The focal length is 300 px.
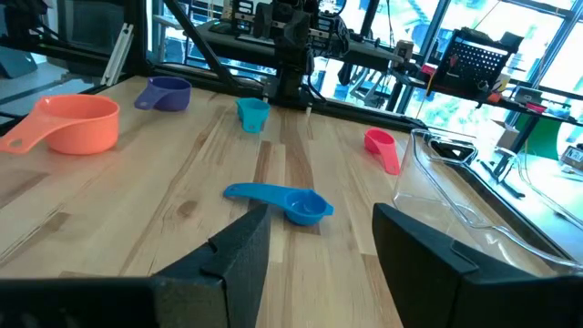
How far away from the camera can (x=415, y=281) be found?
76 millimetres

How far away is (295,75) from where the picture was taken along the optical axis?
2.312ft

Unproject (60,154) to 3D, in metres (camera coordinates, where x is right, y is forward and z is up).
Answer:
(-0.291, 0.359, 0.013)

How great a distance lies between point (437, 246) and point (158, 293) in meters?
0.062

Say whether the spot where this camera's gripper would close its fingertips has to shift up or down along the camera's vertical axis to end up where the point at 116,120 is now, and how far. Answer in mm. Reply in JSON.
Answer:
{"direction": "up", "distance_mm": 76}

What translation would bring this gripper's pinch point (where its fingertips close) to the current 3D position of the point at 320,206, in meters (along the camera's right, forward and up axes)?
(0.017, 0.248, -0.032)

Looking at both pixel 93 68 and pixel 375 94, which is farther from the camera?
pixel 375 94

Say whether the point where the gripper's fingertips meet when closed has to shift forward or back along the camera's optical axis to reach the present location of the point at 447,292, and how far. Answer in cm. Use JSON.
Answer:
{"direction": "back", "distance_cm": 4.7}

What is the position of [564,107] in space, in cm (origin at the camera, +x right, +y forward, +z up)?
(255.9, 281.3, 54.4)

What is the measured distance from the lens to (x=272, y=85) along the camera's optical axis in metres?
0.733

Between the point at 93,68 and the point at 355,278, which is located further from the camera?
the point at 93,68

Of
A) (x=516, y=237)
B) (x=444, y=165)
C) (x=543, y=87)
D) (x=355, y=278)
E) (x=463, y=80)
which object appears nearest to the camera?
(x=355, y=278)

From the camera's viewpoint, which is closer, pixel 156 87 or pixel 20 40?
pixel 156 87

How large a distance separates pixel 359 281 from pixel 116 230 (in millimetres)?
241

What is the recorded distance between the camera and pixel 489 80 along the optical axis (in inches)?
77.66

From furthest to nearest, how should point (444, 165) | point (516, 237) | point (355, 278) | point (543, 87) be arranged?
point (543, 87) → point (444, 165) → point (516, 237) → point (355, 278)

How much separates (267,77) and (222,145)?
0.358 metres

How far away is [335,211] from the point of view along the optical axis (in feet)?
1.284

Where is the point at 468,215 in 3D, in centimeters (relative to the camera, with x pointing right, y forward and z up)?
(27.1, 46.6, -8.1)

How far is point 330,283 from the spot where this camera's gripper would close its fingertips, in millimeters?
200

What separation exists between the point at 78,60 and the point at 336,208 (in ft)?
2.334

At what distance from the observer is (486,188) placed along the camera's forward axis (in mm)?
540

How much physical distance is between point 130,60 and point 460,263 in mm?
777

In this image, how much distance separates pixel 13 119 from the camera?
1.307ft

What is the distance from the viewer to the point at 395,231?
0.281 feet

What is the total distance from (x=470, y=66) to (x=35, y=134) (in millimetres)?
2261

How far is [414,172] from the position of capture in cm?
56.4
